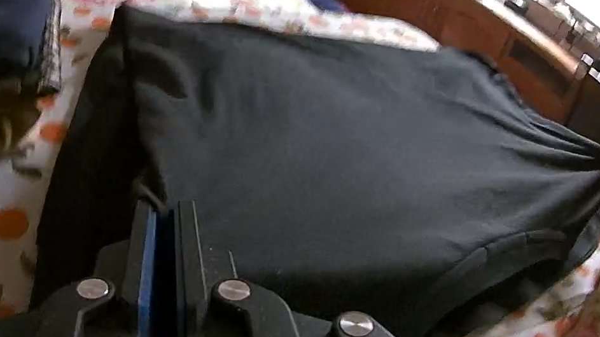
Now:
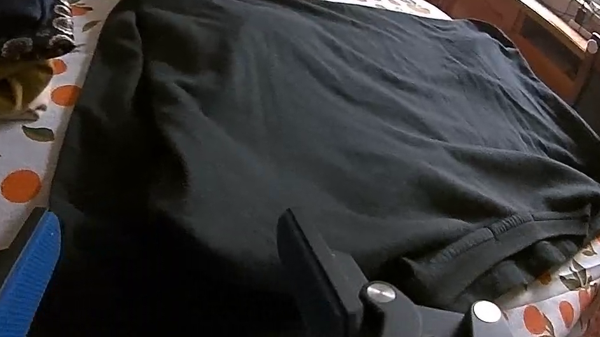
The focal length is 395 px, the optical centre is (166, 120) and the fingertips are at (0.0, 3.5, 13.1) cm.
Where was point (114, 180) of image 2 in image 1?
[97, 222]
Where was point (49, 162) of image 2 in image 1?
[37, 201]
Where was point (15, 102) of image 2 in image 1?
[4, 141]
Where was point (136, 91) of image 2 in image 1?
[121, 130]
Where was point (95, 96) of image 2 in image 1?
[81, 135]
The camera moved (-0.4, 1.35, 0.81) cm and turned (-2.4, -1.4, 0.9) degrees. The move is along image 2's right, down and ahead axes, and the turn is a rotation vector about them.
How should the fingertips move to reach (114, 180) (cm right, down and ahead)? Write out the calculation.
In image 1: (97, 222)
Lens distortion: too large to triangulate
Depth ≈ 17.6 cm
Right of the camera = (x - centre x) × depth / focal length = (114 - 166) × 17.6 / 395 = -2.3 cm
Down from the camera = (y - centre y) × depth / focal length = (180 - 120) × 17.6 / 395 = 2.7 cm
From the fingertips = (right, down, depth) - fingertips = (-2.3, 2.7, 17.6) - (0.0, 3.5, 13.1) = (-2.3, -0.8, 4.5) cm
Would closing now pinch that exact spot? no
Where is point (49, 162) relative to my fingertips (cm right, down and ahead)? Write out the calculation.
In image 1: (37, 201)
Lens distortion: too large to triangulate
Depth ≈ 19.1 cm
Right of the camera ≈ -5.8 cm
Down from the camera ≈ 2.1 cm
From the fingertips = (right, down, depth) - fingertips = (-5.8, 2.1, 19.1) - (0.0, 3.5, 13.1) = (-5.8, -1.4, 6.0) cm
Would closing now pinch that exact spot? no
